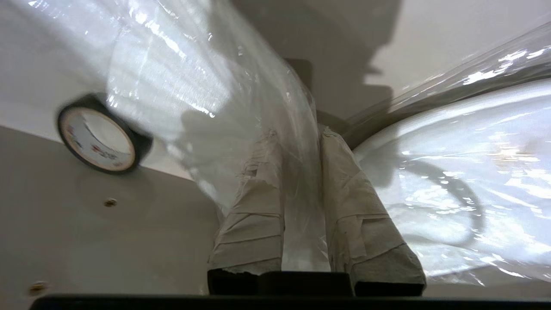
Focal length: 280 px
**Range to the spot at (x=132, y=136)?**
~0.194m

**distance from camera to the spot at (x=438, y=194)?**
~0.178m

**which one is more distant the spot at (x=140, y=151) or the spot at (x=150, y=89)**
the spot at (x=140, y=151)

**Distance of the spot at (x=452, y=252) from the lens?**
~0.197m

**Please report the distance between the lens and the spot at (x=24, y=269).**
~0.162m

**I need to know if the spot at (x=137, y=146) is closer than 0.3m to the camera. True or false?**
true

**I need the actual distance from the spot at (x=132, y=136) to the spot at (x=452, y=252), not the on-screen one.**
~0.241m

